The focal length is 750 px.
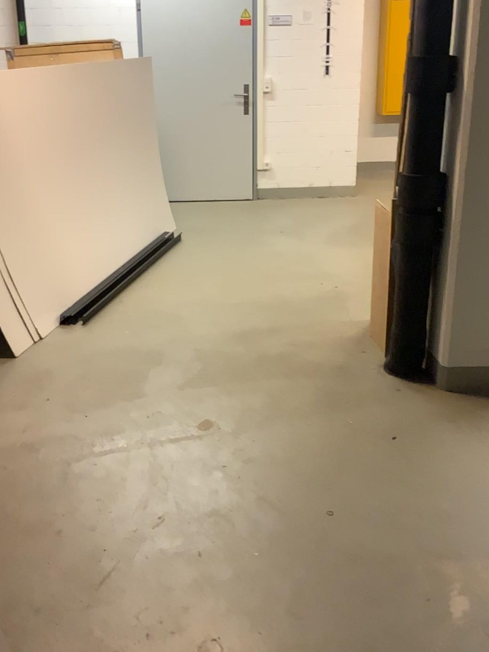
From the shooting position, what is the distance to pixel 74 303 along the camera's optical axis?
14.6ft

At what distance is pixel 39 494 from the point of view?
2668 millimetres

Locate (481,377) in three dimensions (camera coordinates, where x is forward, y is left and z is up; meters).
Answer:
(3.39, -1.06, -0.23)

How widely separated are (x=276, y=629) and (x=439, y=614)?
1.47ft

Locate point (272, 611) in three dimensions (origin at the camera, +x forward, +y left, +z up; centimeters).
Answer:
(213, -8, -79)

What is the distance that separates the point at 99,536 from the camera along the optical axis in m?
2.45

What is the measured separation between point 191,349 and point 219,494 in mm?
1297

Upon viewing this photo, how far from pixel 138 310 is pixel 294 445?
68.8 inches

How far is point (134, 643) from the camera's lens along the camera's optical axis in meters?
2.03

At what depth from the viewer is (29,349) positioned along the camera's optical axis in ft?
12.7

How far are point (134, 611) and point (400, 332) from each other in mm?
1850

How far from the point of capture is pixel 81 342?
3970 millimetres

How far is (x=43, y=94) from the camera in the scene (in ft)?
14.7

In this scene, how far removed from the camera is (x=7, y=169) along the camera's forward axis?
13.3 ft

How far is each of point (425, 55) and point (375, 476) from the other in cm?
162

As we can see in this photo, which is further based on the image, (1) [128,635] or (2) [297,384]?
(2) [297,384]

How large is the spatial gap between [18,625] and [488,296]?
2.25 metres

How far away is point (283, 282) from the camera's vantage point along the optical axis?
16.0ft

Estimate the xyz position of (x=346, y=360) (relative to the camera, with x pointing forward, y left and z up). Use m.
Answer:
(3.75, -0.51, -0.17)
